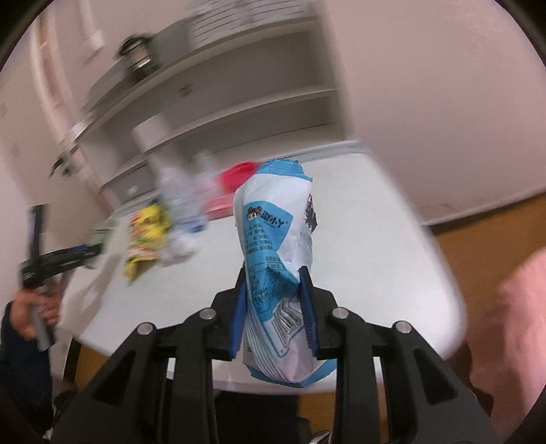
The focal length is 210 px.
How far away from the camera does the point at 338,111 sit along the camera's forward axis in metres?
0.425

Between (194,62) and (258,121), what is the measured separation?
25.1cm

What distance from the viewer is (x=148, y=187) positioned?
0.538 m

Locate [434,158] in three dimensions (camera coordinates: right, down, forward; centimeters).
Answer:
(61.2, -25.3, 60.1)

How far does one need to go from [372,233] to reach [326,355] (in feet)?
0.657

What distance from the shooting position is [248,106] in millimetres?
409

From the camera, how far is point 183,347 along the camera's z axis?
0.058 m

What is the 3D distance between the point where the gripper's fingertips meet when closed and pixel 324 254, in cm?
12.2

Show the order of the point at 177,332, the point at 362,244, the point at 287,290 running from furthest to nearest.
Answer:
the point at 362,244
the point at 287,290
the point at 177,332

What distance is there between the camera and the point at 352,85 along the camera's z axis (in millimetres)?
470

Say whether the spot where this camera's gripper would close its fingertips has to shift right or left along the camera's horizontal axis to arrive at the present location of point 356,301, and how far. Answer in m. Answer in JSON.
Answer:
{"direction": "right", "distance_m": 0.079}

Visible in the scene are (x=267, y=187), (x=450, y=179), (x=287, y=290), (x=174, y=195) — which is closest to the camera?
(x=287, y=290)

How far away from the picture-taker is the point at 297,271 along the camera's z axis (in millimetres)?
118

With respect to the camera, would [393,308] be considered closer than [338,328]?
No

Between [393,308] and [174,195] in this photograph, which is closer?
[393,308]

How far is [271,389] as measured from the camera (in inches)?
5.66

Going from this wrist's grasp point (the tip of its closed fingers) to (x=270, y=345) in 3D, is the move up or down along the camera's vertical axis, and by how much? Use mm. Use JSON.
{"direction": "down", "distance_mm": 23}

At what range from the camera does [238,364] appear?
0.168 m

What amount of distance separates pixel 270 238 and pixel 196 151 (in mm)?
588

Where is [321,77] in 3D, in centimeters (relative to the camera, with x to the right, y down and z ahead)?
(12.4, -39.0, 44.6)

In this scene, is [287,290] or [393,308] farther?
[393,308]

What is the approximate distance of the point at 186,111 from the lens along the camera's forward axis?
0.509m

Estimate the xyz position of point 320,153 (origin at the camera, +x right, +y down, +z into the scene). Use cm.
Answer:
(9.6, -14.6, 41.0)

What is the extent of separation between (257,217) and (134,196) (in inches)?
24.69

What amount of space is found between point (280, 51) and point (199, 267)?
533 millimetres

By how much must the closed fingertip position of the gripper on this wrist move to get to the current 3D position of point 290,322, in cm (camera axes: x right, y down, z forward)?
(0.7, 1.5, -2.8)

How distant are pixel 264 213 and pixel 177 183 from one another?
0.739ft
